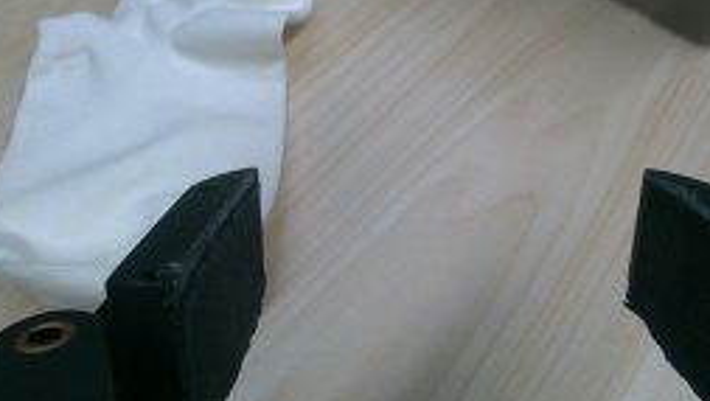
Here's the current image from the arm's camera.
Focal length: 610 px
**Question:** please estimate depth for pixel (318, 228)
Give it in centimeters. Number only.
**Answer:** 17.8

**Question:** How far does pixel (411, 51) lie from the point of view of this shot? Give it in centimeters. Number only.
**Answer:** 20.8

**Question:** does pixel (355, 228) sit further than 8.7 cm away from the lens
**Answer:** Yes

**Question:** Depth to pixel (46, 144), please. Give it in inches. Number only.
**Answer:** 7.5

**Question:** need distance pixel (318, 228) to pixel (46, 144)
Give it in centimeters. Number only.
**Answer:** 8.8

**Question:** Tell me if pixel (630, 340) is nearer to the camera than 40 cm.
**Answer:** Yes

